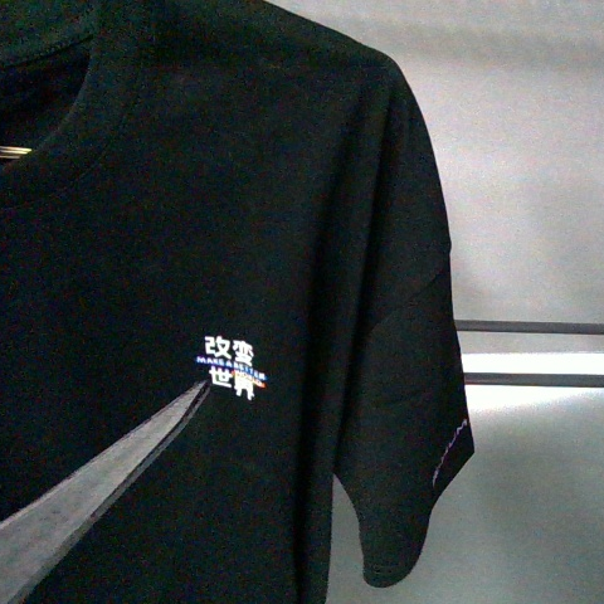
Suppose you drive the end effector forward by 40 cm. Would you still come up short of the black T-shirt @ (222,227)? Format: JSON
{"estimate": false}

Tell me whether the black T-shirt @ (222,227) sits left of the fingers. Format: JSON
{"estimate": true}

